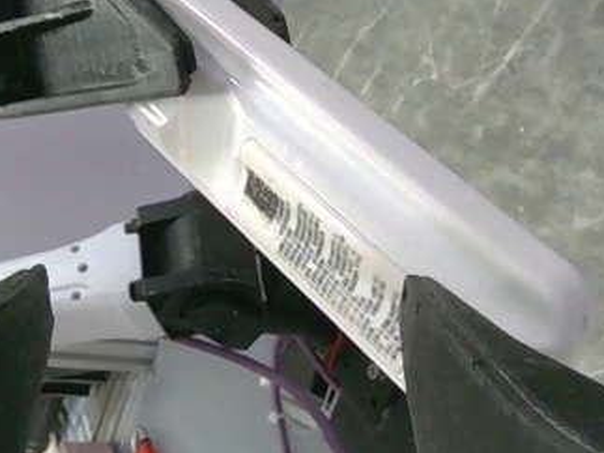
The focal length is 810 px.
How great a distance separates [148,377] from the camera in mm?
889

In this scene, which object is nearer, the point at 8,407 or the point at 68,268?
the point at 8,407

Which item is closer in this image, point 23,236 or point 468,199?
point 468,199

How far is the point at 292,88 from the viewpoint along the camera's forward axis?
6.62 inches

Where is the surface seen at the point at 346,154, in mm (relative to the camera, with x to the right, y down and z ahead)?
(9, -14, 161)

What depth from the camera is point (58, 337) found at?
501mm

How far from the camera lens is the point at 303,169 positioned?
16.8 cm

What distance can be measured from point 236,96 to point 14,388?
3.18 inches

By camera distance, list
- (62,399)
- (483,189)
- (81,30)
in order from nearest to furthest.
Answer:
(81,30)
(483,189)
(62,399)

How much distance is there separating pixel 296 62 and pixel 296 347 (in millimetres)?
456

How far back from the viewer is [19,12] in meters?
0.215

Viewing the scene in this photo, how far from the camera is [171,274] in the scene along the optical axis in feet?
1.598

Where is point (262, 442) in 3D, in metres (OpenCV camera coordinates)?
(-0.033, 0.171, 0.652)

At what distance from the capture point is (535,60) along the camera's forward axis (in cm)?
45.3

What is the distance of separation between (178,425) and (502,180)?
1.522 feet

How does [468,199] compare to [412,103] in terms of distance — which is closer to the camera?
[468,199]

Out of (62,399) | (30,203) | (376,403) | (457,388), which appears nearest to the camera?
(457,388)

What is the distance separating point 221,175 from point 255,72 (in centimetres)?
2.7

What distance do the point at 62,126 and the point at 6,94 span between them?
54.8cm

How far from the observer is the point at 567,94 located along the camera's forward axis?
430mm

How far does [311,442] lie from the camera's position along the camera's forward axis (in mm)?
589

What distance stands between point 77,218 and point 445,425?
73.0cm

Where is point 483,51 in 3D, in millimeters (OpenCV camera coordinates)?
(108, -106, 492)
